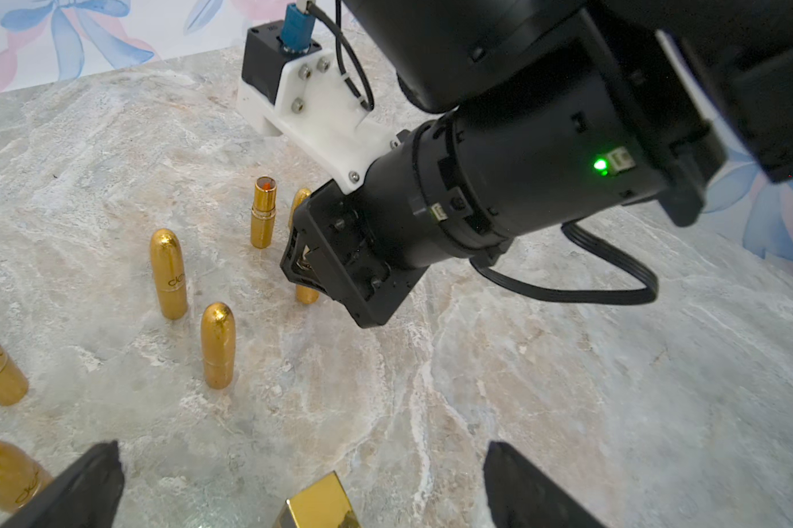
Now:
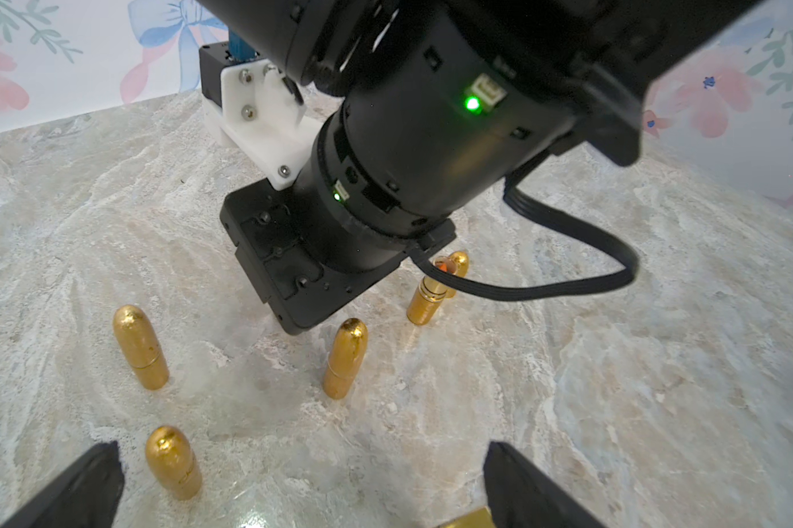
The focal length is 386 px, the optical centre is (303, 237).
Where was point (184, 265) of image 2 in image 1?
[53, 266]
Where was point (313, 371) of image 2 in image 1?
[195, 363]
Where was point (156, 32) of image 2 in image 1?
[21, 15]
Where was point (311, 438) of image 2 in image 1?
[189, 432]
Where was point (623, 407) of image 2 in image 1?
[491, 362]
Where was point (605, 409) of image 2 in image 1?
[476, 366]
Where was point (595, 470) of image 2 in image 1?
[465, 423]
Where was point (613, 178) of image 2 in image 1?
hidden
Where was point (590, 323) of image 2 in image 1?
[466, 289]
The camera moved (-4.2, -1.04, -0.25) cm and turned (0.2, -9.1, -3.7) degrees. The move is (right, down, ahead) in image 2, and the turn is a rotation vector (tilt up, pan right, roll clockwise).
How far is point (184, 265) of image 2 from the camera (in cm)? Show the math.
Match in image 1: (53, 266)
Lens distortion: small
With the camera's turn undone = (53, 266) rotated by (-0.2, 9.1, 3.7) degrees = (131, 252)
Shift in x = 131 − 184 = -53 px
Pixels from centre = 131 − 303 = -172 px
Depth = (focal length × move right − pixels from centre × move ahead) / shift = (386 × (-4.2) − (-172) × (-0.25)) / (-53) = (-1621.2 − 43) / (-53) = -1664.2 / (-53) = 31.4 cm
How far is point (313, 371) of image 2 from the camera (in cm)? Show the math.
Match in image 1: (195, 363)
Lens distortion: small, but non-square pixels can throw off triangulation
Estimated depth ≈ 26.7 cm
